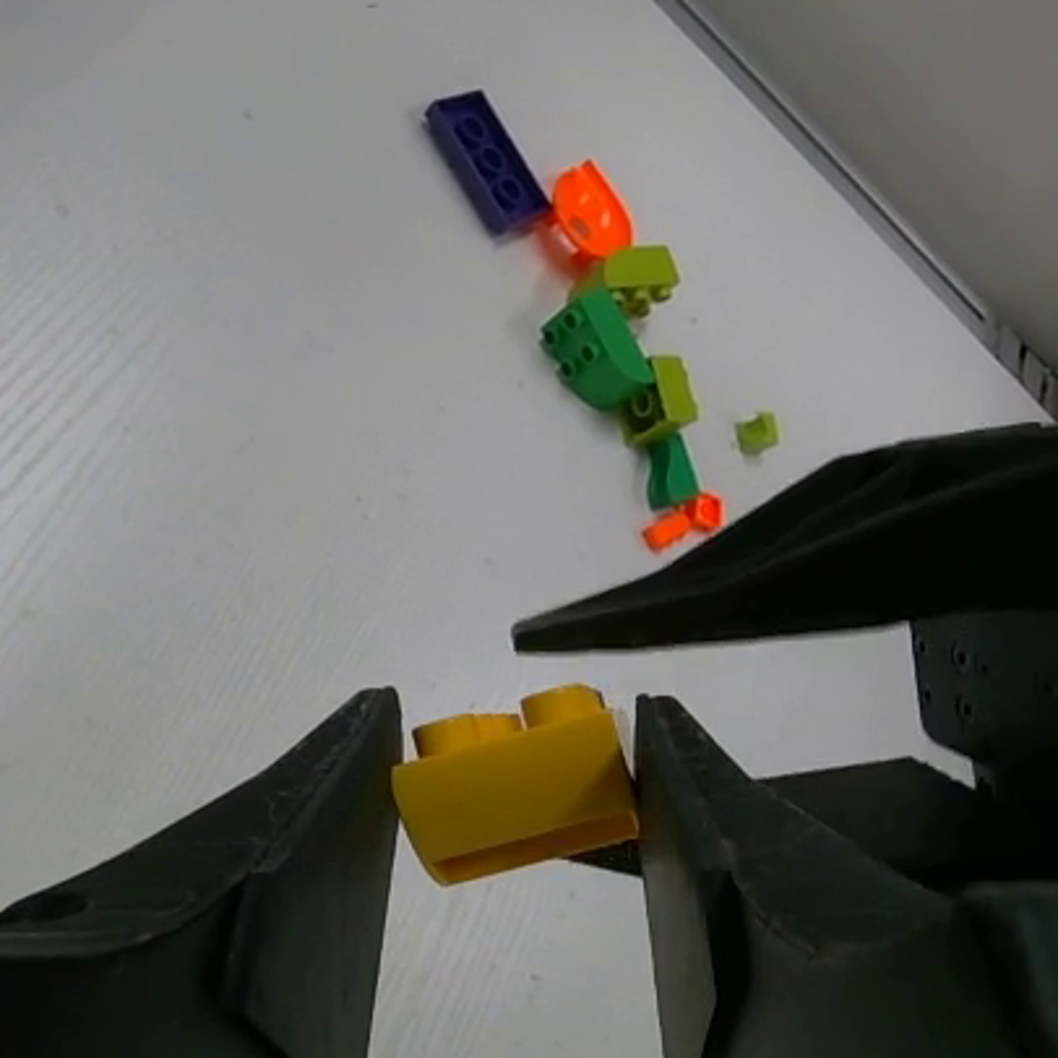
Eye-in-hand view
Estimate the camera's range to the yellow lego located at [504, 790]. (in centimeters) Round it. Just the number.
14
Can you estimate how long the yellow lego located at [504, 790] is in centimeters? Round it. Just the number.
3
How far should the jaws open to grab the yellow lego located at [504, 790] in centimeters? Round it. Just the number.
2
